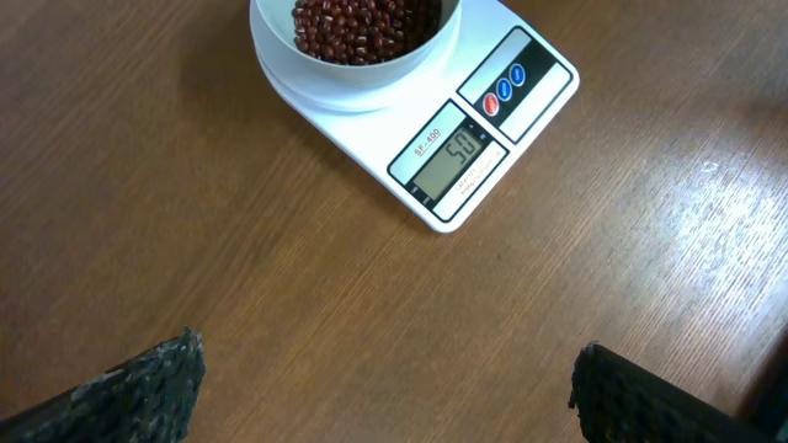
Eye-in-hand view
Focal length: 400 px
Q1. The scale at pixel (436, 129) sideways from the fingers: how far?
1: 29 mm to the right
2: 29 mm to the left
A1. 1

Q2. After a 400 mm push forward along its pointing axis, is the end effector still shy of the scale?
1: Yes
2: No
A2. 2

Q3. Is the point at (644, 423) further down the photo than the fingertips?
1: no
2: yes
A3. 2

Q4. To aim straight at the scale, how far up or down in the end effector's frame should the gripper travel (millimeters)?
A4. 9 mm up

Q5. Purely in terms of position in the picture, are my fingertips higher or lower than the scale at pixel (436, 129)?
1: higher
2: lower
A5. 2

